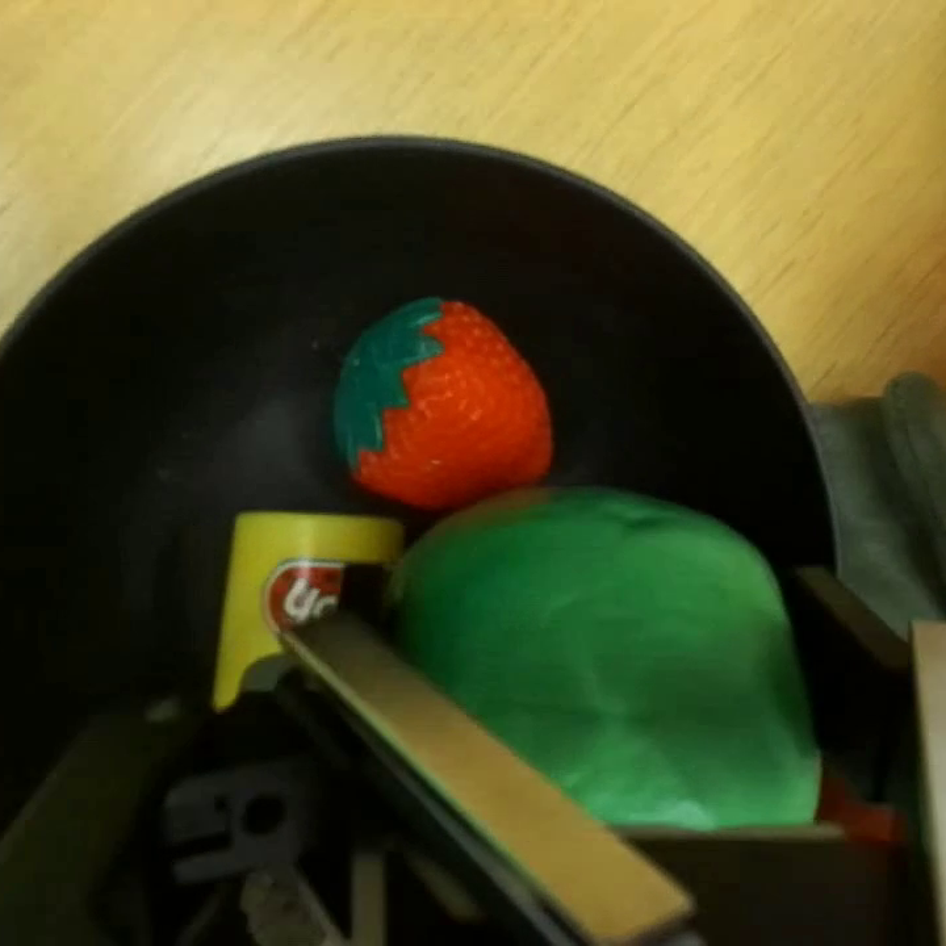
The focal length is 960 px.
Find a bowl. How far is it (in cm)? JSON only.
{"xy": [143, 425], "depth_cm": 20.4}
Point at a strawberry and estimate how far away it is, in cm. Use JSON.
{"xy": [440, 409], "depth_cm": 19.4}
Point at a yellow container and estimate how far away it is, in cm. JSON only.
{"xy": [294, 549], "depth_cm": 19.6}
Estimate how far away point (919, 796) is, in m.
0.098
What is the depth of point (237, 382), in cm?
21.7
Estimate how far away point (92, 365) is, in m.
0.180
